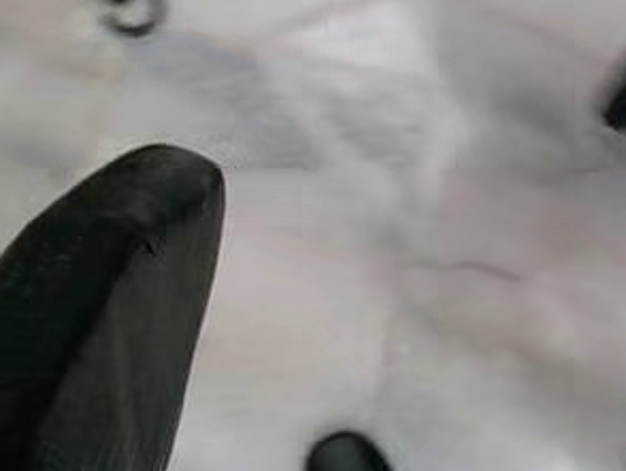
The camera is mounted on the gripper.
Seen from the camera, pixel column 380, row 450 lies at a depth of 66.4 cm.
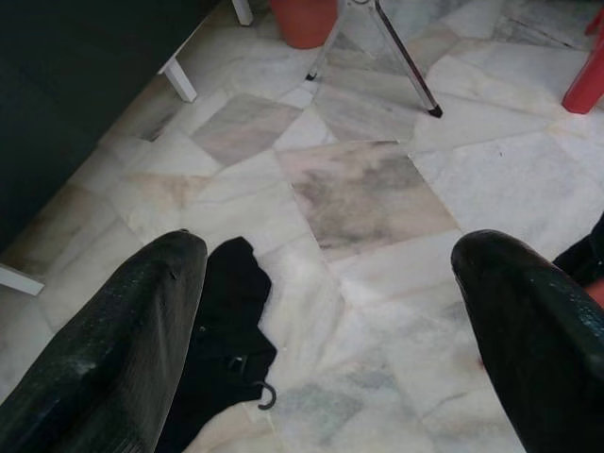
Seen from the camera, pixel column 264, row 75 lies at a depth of 114.0 cm.
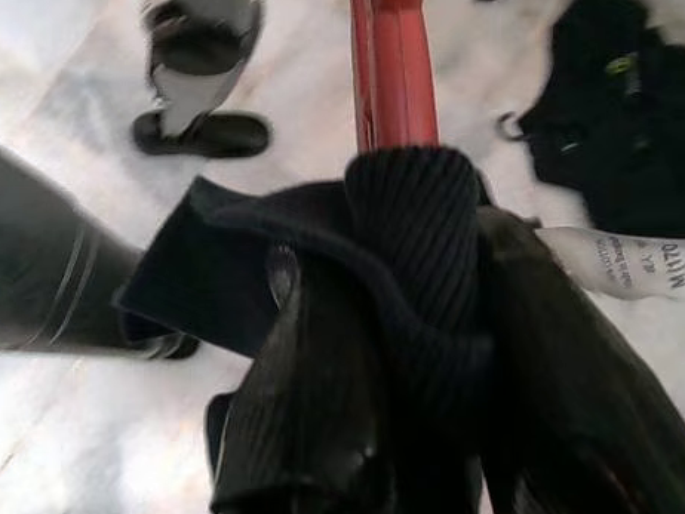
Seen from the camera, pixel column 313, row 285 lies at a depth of 6.6 cm.
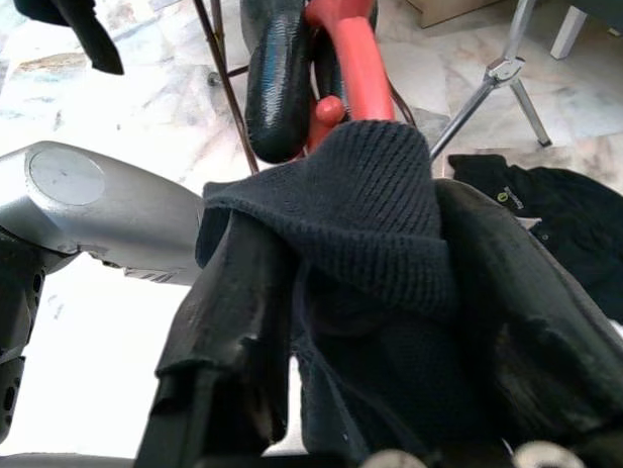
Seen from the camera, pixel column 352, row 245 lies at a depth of 6.2 cm.
